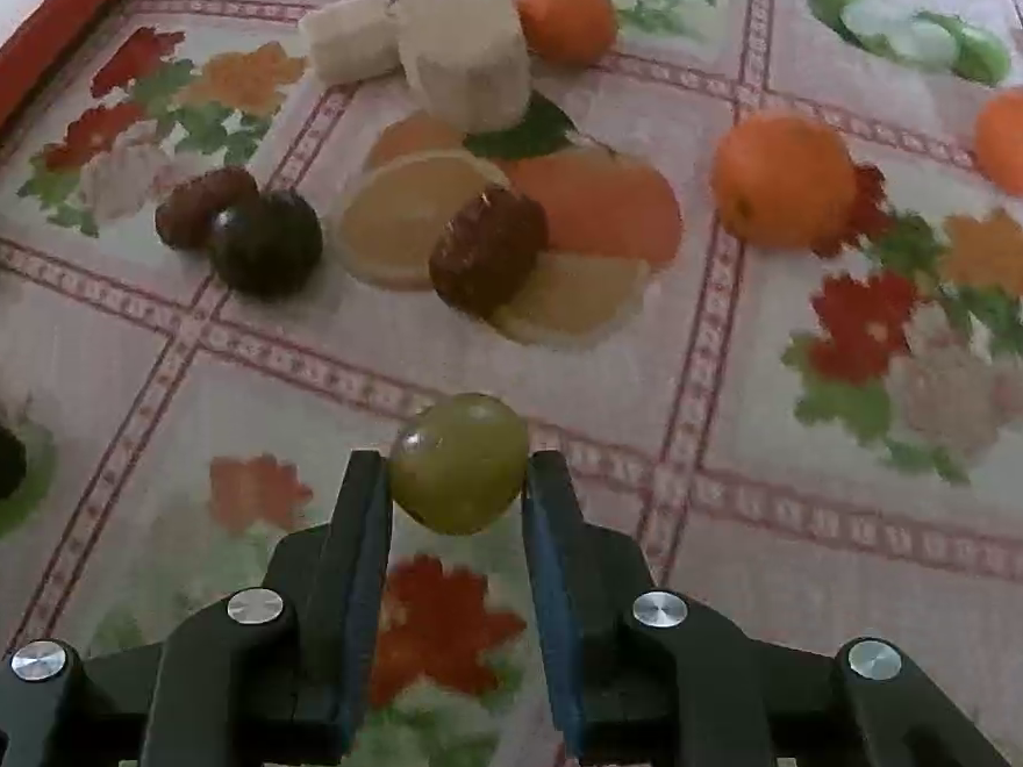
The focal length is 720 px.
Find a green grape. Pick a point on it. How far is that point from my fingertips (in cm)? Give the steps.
Where the fingertips would meet: at (453, 484), depth: about 12.9 cm
Green grape: at (460, 461), depth: about 11.5 cm
Ahead = object depth - fingertip depth = 11.5 - 12.9 = -1.4 cm
Right of the fingertips: about 0.1 cm
Down from the fingertips: about -0.8 cm
Distance = sqrt(ahead^2 + right^2 + down^2) = sqrt((-1.4)^2 + 0.1^2 + (-0.8)^2) = 1.6 cm
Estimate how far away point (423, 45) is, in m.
0.184
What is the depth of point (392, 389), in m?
0.161
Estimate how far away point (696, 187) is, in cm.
18.3
